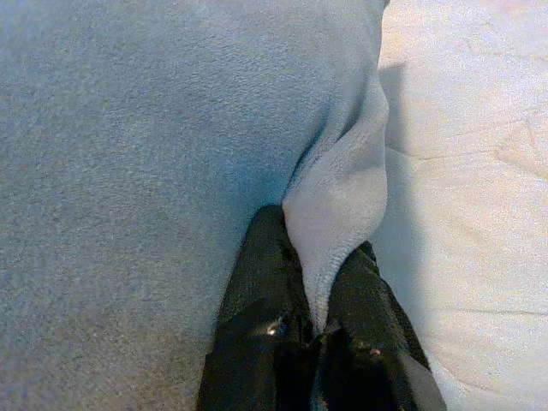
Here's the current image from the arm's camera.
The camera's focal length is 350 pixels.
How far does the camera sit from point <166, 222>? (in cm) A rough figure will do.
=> About 8 centimeters
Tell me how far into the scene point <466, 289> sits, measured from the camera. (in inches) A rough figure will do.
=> About 7 inches
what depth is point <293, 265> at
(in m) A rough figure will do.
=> About 0.07 meters
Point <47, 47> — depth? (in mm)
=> About 75 millimeters
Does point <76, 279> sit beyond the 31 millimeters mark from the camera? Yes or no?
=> Yes
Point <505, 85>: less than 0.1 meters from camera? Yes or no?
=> No
